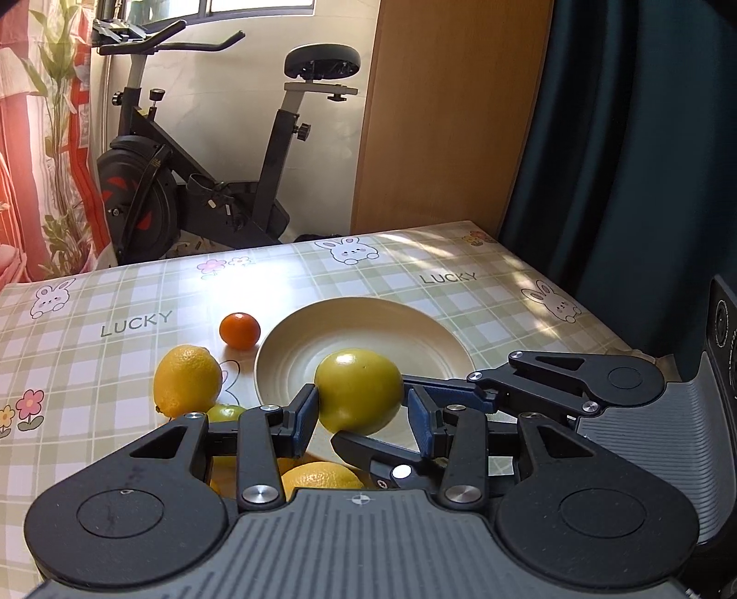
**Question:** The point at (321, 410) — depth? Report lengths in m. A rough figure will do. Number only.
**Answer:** 0.15

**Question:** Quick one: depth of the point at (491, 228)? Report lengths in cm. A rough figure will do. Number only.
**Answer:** 66

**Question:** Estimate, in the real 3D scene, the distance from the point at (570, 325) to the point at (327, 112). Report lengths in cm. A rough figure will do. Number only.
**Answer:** 107

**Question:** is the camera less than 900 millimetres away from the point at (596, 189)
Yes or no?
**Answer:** yes

